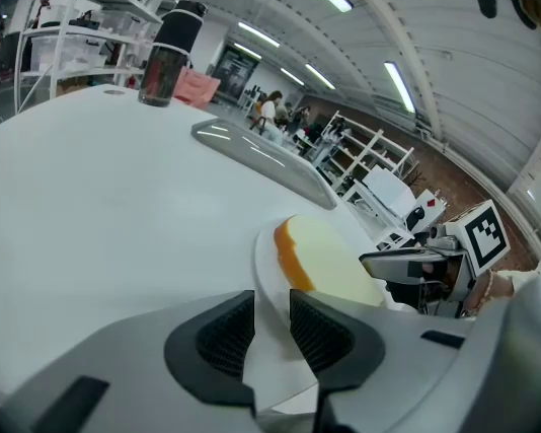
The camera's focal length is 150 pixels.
Q: Tell me the distance from the camera to the bread.
A: 144 millimetres
